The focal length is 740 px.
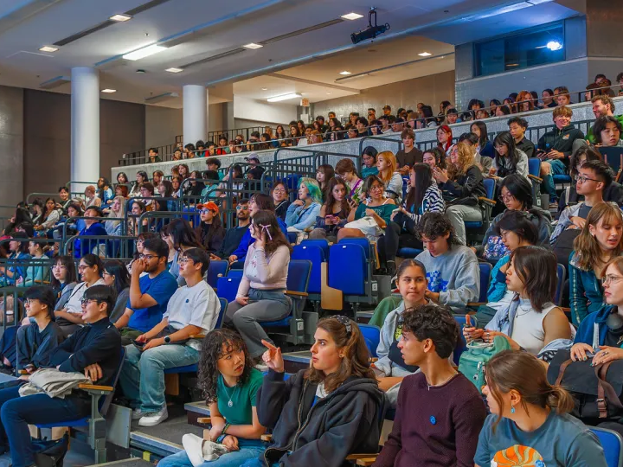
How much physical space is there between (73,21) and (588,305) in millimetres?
11586

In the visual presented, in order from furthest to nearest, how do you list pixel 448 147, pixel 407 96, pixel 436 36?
pixel 407 96
pixel 436 36
pixel 448 147

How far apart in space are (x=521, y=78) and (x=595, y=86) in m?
2.73

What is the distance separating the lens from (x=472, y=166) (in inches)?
266

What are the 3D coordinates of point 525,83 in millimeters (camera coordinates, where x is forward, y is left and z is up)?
(14175, -4036, 2835)

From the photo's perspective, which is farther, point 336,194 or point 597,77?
point 597,77

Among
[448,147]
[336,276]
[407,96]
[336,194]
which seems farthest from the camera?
[407,96]

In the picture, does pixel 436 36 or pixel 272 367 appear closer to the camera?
pixel 272 367

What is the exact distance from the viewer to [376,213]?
6518 millimetres

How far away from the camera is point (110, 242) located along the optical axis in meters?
8.94

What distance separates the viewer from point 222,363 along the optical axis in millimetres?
3718

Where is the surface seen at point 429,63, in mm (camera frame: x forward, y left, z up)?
(18783, -2967, 4282)

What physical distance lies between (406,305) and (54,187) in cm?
1680

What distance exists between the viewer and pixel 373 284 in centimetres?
584

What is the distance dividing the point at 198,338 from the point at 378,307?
1.32 meters

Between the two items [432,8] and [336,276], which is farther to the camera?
[432,8]

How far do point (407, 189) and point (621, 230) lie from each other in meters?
3.41

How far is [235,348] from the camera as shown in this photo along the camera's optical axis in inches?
148

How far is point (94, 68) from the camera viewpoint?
1634 cm

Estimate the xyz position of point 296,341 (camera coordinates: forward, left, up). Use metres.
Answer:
(5.43, 0.11, -0.79)

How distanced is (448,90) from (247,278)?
15.4 m

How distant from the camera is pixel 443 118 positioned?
510 inches

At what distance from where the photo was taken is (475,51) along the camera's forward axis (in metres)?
15.3
